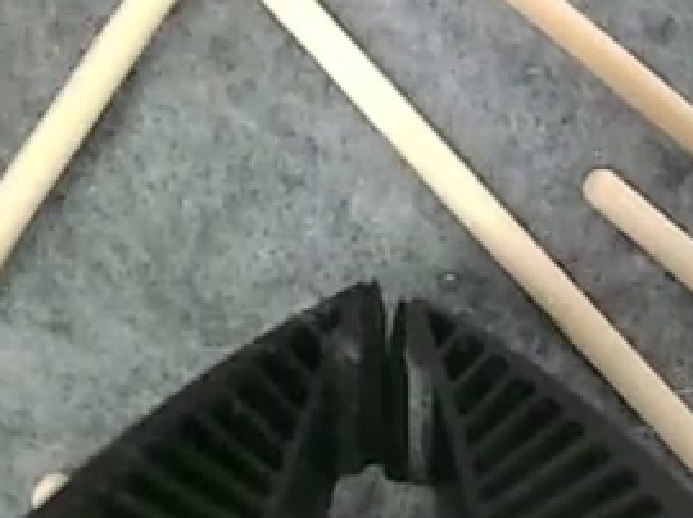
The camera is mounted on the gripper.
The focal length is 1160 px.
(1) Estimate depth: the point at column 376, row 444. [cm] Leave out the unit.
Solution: 12.8
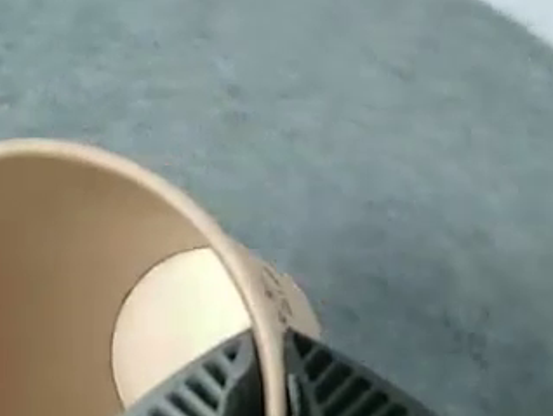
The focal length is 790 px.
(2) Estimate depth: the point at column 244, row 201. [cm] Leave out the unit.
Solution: 37.0
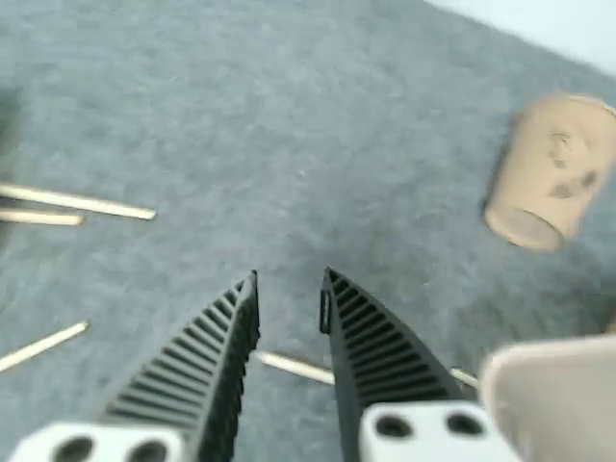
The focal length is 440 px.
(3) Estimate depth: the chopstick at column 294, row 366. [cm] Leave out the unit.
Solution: 24.4
